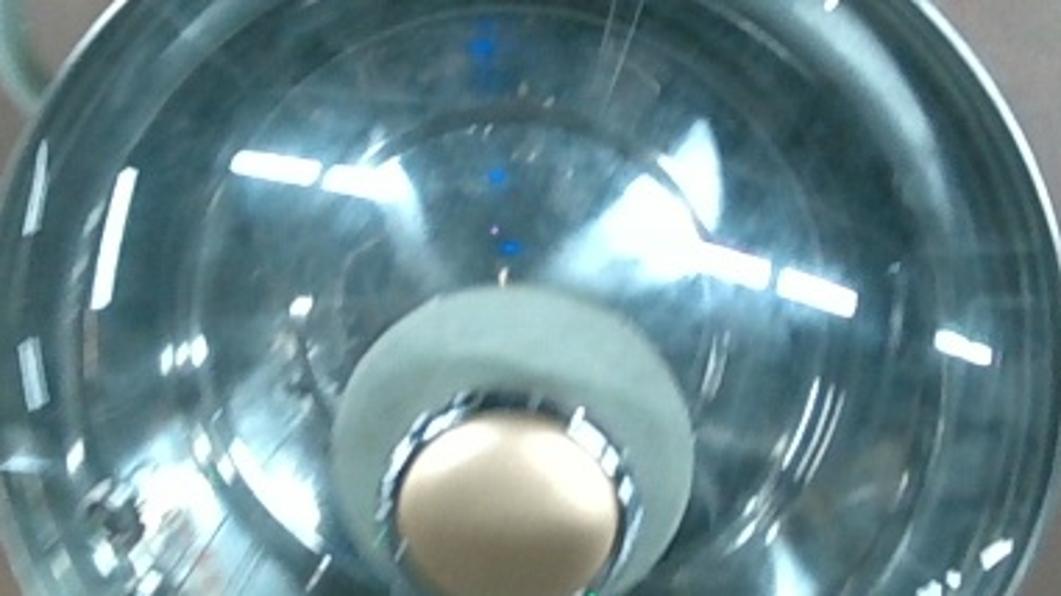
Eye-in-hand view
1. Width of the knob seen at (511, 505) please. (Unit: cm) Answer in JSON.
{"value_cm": 3.6}
